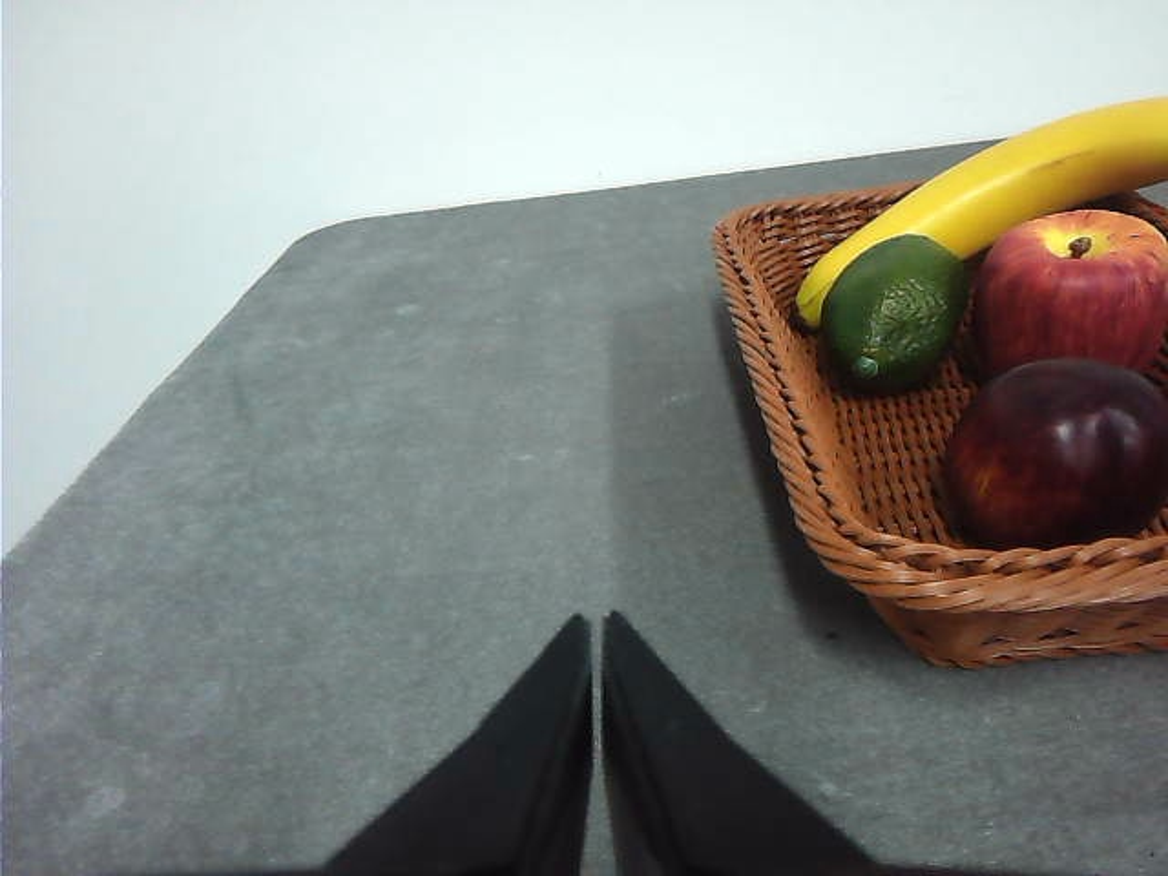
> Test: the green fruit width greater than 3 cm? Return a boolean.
True
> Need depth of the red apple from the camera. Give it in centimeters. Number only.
29.9
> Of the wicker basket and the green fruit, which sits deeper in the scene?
green fruit
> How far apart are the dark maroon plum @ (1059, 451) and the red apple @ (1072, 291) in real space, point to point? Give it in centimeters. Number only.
9.0
